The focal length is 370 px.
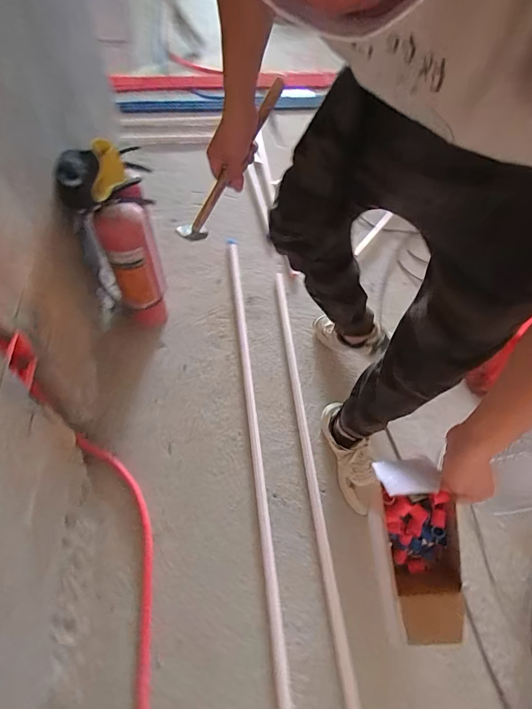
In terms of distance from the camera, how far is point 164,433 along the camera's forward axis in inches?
40.01

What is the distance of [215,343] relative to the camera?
46.45 inches

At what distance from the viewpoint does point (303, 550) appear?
88.6 cm

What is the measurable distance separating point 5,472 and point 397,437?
0.913 m

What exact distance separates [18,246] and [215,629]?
861 millimetres

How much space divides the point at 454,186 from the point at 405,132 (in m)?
0.100

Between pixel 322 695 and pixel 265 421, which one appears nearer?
pixel 322 695

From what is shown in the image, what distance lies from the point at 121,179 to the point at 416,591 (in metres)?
1.025

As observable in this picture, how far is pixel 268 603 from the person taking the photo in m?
0.825

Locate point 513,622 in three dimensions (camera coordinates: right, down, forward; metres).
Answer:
(0.547, 0.591, 0.822)

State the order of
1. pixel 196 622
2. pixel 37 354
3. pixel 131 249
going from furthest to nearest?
pixel 131 249, pixel 196 622, pixel 37 354

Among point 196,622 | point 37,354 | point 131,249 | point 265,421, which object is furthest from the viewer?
point 265,421

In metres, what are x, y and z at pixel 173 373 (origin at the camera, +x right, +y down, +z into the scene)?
(-0.280, 0.057, 1.126)

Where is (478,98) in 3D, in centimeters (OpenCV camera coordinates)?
(13.9, -16.6, 24.2)

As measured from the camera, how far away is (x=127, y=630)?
833 mm

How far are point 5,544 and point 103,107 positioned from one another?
4.608 feet

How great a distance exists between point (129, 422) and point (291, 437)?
0.448 meters

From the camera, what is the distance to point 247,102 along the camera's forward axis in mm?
569

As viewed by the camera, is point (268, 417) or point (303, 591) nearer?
point (303, 591)

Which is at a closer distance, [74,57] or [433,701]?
[433,701]

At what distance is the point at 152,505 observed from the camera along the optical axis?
0.912 m

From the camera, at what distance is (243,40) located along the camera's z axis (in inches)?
20.23

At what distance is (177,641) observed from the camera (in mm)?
780
